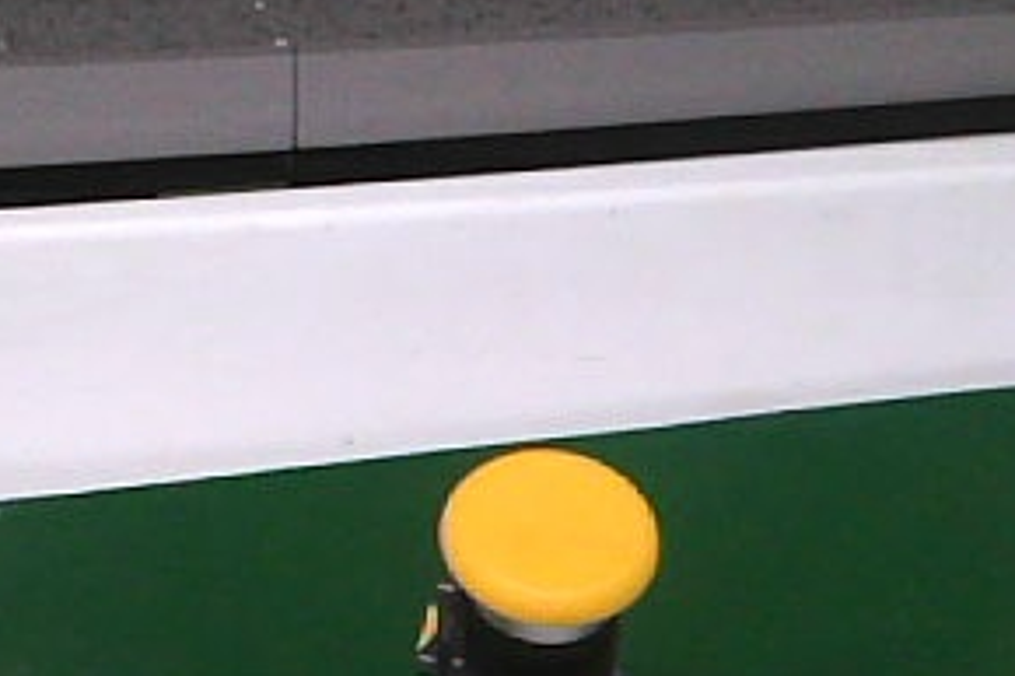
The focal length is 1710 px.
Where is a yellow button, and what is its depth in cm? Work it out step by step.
Pixel: (544, 530)
Endpoints: (439, 529), (658, 546)
Span in the image = sqrt((658 - 439)^2 + (546 - 529)^2) = 220 px
Actual span: about 3.9 cm
Distance = focal length * actual span / span in the image = 1710 * 3.9 / 220 = 30.3 cm
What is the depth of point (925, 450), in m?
0.414
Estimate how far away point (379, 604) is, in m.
0.381
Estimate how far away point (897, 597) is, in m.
0.386
